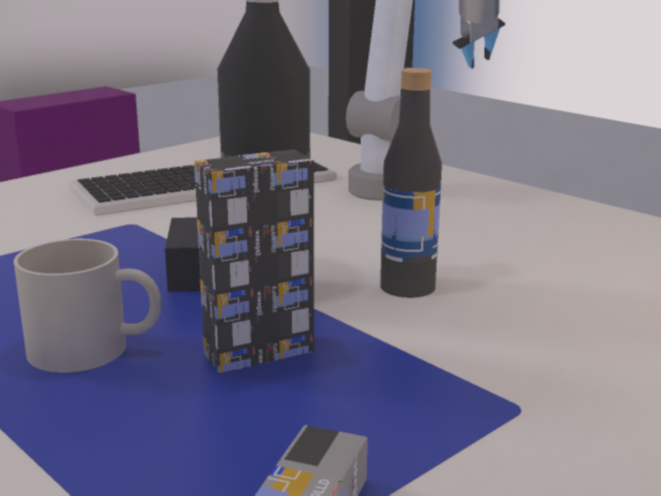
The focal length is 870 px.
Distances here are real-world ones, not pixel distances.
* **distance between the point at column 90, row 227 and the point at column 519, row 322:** 555 mm
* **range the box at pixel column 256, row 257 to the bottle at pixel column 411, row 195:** 203 mm
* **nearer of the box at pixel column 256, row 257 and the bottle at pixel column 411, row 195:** the box
